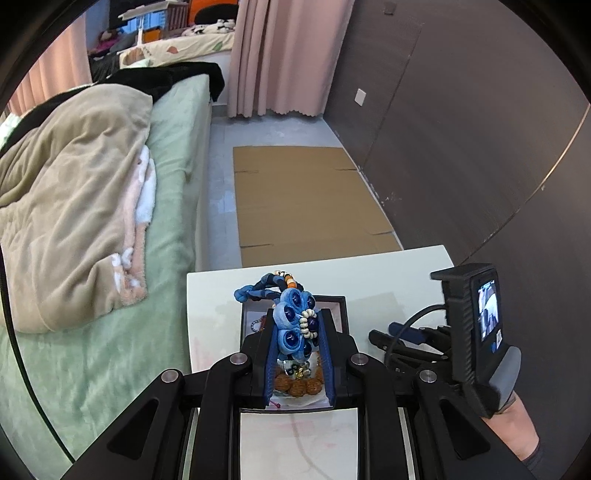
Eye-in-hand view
Operator: closest to cam between the point at (219,166) and the point at (168,85)?
Robot: point at (168,85)
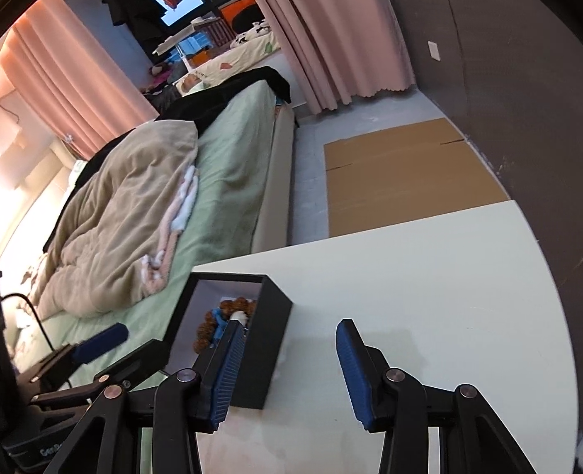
Operator: closest to cam between the point at (302,73) and the point at (121,182)?
Robot: point at (121,182)
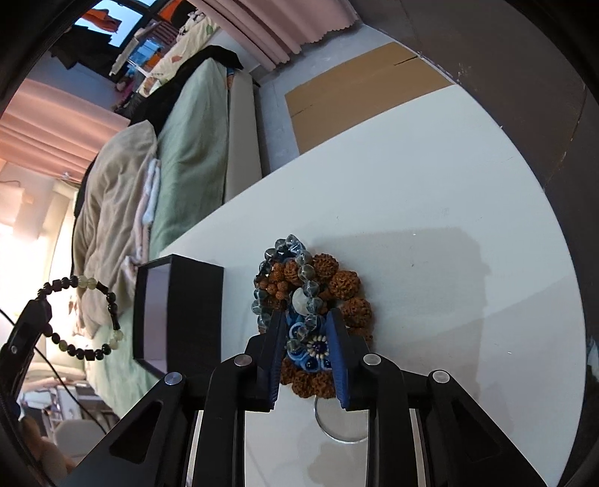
Operator: closest to cam between the point at (387,151) and the point at (148,321)?
Robot: point at (387,151)
